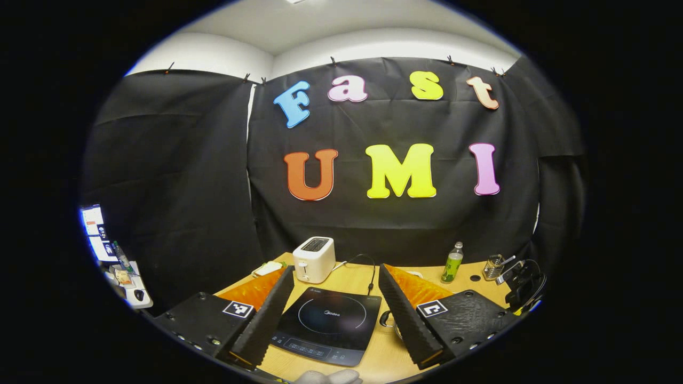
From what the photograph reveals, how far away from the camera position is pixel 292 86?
0.843 metres

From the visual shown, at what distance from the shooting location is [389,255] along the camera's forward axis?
77.8cm

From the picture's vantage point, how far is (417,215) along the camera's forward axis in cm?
72.7

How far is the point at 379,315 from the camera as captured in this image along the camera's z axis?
1.247 feet

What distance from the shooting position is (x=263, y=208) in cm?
91.8

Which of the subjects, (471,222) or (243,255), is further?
(243,255)

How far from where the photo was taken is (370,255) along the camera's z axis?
2.644 ft

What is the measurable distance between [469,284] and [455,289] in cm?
7.0

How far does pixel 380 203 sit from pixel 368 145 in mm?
314

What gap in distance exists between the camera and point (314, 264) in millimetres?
560

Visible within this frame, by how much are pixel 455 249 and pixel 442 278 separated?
146 mm

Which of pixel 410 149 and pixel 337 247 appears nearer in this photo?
pixel 410 149

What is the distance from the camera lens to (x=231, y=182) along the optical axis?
78.4cm

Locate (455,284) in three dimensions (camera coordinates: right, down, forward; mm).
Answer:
(436, 380, 447)

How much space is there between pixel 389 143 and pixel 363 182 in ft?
0.796

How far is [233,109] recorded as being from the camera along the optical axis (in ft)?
2.436

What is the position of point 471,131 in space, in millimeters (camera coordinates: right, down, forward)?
(661, -361, 608)

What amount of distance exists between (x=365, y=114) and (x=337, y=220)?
61.5 centimetres

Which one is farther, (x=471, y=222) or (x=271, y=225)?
(x=271, y=225)

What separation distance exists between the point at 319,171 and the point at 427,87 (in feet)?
2.592

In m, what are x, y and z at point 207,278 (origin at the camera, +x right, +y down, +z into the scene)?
(-0.697, 0.500, 0.588)
